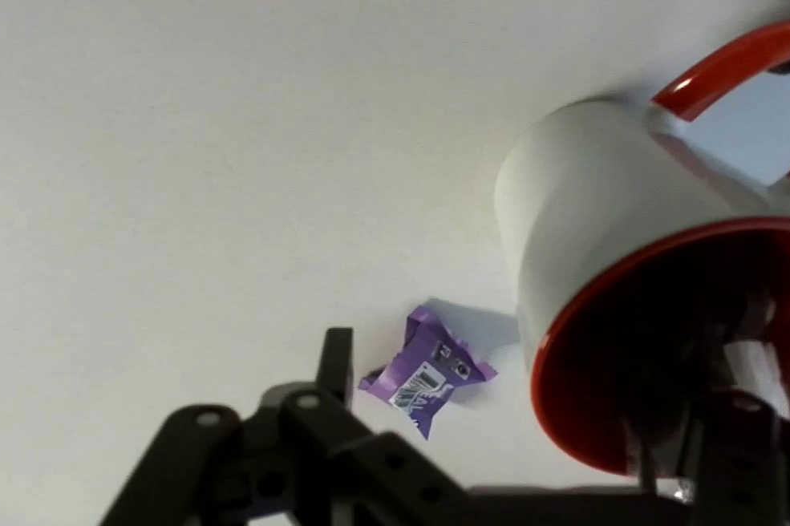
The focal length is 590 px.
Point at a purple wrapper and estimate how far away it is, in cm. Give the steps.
Location: (434, 366)
Endpoints: (396, 405), (458, 338)
Span in pixels = sqrt((458 - 396)^2 + (405 - 338)^2) = 91 px
Actual span ≈ 4.4 cm
Distance from the camera = focal length * actual span / span in pixels = 590 * 4.4 / 91 = 28.5 cm
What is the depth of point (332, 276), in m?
0.267
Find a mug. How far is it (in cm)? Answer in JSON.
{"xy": [626, 213], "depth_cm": 14.9}
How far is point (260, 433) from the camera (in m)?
0.117
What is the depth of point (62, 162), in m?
0.235
